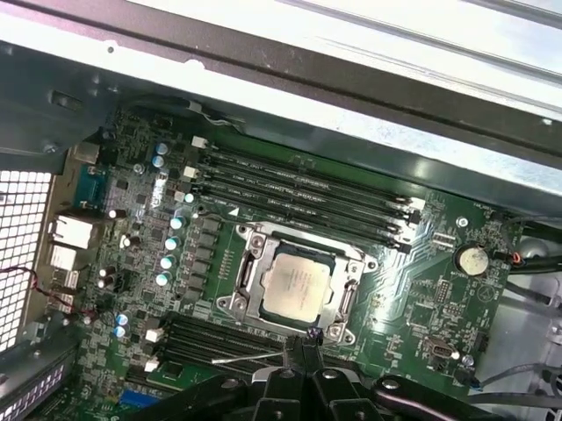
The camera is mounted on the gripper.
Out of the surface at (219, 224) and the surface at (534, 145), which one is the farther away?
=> surface at (219, 224)
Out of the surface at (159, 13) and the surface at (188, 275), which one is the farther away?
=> surface at (188, 275)
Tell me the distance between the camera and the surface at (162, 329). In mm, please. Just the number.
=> 240
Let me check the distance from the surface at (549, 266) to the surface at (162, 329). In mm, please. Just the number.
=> 281
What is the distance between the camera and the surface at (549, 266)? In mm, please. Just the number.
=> 251
